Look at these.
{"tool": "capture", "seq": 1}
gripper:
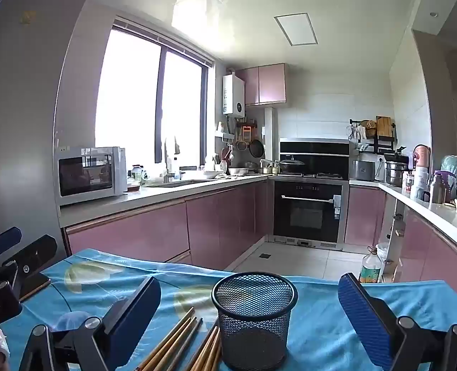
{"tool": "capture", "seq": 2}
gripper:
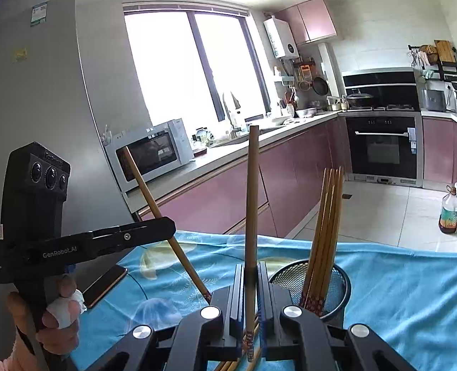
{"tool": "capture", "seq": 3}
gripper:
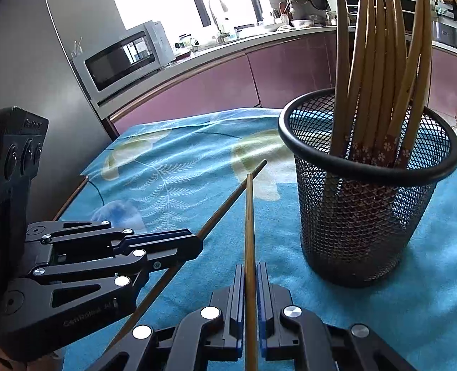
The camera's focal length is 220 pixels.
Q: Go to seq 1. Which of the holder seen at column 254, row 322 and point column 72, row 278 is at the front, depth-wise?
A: the holder seen at column 254, row 322
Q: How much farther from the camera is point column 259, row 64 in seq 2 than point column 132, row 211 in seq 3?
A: 2.01 metres
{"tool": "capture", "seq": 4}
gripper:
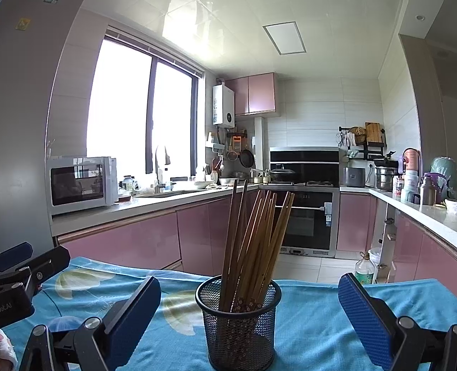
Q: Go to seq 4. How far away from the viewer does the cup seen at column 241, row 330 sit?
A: around 0.17 metres
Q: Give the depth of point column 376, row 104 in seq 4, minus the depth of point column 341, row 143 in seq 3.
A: 2.18 metres
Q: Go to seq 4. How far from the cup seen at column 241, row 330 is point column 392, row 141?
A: around 2.69 metres
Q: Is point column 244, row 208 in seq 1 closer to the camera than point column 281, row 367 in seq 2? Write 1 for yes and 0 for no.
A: 0
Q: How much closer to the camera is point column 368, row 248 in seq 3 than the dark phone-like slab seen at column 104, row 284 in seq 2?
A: 0.37 metres
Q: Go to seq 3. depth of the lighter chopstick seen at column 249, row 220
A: around 0.15 metres
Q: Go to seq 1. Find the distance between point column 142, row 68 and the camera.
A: around 1.69 metres
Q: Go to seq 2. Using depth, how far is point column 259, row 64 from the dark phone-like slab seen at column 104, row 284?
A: around 2.54 metres
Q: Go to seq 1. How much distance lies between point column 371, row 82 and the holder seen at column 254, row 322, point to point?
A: around 3.18 metres
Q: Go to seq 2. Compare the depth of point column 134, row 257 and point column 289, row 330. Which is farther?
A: point column 134, row 257
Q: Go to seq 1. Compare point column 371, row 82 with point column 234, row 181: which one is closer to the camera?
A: point column 234, row 181
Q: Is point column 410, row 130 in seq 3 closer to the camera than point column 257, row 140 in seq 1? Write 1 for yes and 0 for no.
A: 1
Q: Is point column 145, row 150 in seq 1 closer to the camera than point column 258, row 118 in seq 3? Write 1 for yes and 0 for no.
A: 0
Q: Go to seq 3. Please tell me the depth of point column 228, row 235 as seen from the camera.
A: around 0.18 metres
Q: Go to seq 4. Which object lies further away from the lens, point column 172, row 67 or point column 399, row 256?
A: point column 172, row 67
